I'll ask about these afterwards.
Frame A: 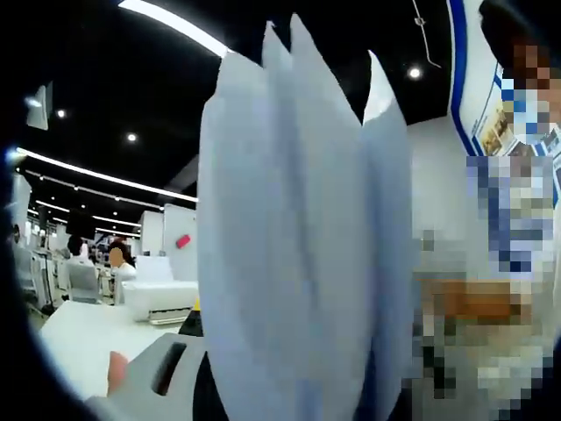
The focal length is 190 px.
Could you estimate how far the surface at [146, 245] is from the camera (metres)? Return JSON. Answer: {"estimate_m": 4.00}
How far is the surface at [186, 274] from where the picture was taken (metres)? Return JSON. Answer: {"estimate_m": 1.02}
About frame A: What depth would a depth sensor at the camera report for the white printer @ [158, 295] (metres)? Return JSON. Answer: {"estimate_m": 0.55}
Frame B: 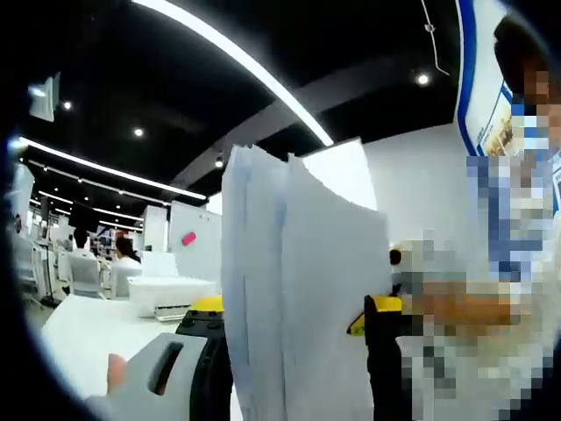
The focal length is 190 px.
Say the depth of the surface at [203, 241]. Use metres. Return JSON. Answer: {"estimate_m": 1.20}
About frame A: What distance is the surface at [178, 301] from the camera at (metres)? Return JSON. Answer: {"estimate_m": 0.65}
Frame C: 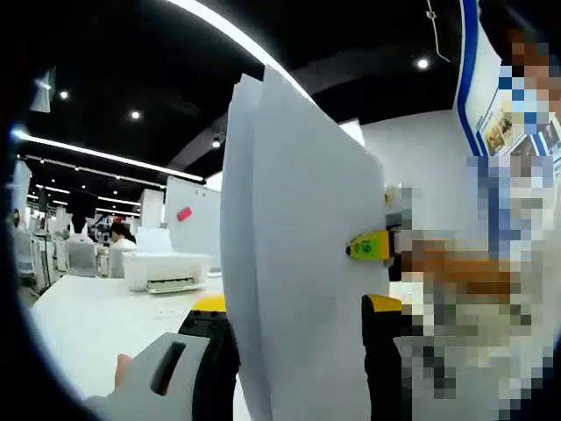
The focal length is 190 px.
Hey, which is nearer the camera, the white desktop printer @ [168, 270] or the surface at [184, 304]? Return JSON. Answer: {"estimate": "surface at [184, 304]"}
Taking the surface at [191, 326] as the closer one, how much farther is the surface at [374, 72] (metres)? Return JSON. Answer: {"estimate_m": 1.77}
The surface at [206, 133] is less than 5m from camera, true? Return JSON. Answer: {"estimate": true}
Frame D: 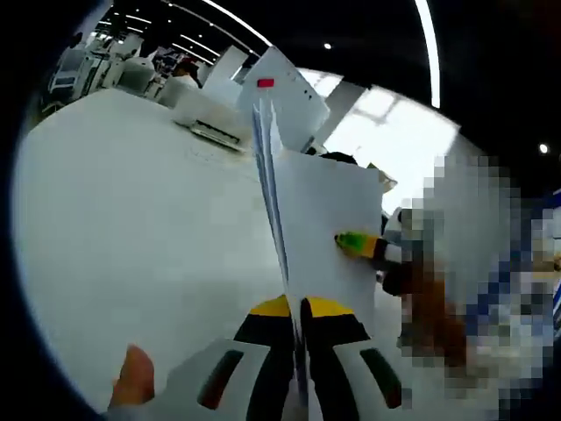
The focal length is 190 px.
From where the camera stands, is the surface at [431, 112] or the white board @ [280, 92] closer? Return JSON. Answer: {"estimate": "white board @ [280, 92]"}
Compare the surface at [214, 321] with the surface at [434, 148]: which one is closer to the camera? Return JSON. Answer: {"estimate": "surface at [214, 321]"}
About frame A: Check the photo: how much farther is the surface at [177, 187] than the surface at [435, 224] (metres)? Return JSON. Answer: {"estimate_m": 1.94}
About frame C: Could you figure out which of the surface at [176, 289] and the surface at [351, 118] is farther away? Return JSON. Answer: {"estimate": "surface at [351, 118]"}
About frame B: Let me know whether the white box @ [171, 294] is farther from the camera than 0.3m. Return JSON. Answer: {"estimate": true}
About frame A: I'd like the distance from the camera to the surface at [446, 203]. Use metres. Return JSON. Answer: {"estimate_m": 1.71}
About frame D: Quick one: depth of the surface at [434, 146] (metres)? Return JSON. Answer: {"estimate_m": 2.04}
